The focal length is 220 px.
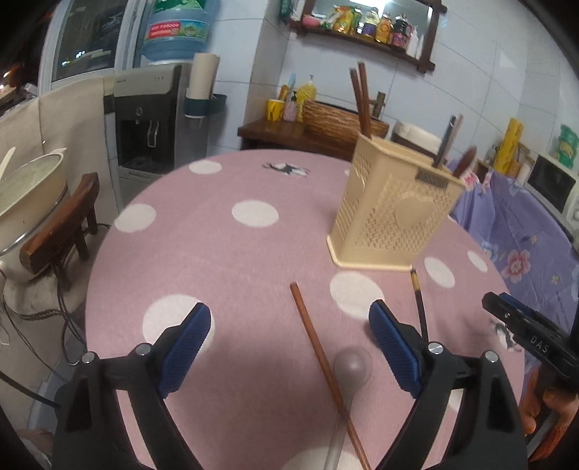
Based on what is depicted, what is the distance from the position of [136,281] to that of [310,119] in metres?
0.828

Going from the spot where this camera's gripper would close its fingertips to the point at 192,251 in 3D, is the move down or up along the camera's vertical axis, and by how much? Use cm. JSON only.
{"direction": "up", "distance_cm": 2.4}

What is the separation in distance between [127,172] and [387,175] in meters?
0.950

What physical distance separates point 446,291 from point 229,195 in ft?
1.267

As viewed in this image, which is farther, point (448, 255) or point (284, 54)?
point (284, 54)

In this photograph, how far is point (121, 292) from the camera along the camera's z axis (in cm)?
17.9

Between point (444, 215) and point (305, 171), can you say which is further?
point (305, 171)

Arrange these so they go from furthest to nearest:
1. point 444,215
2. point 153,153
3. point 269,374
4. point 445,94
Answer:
point 445,94 > point 153,153 > point 444,215 > point 269,374

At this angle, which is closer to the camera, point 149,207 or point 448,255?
point 149,207

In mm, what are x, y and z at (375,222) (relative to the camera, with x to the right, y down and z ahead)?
(95, -22, 233)

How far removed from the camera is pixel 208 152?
915 millimetres

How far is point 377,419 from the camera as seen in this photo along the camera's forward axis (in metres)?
0.136

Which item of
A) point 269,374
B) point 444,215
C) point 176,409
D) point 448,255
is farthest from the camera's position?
point 448,255

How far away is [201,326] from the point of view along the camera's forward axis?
0.096 metres

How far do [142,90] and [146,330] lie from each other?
0.771 meters

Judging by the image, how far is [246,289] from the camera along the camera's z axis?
22.3 cm

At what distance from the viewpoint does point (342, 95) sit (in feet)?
3.192

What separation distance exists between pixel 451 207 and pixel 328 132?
26.13 inches

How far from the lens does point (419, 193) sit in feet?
0.677

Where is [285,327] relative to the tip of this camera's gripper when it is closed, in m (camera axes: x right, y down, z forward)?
(-0.004, 0.045, 0.069)

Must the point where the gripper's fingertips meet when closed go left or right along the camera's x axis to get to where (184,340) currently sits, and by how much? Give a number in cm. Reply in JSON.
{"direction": "left", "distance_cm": 4.3}

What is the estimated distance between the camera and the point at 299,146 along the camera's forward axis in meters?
0.764

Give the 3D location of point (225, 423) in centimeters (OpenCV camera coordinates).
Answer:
(-4.8, 13.6, 12.0)

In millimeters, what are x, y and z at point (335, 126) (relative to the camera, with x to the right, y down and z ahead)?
(170, -430, 730)

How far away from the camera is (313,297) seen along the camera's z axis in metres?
0.234

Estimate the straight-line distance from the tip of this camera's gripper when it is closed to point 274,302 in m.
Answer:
0.093

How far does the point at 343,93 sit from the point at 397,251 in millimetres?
1074
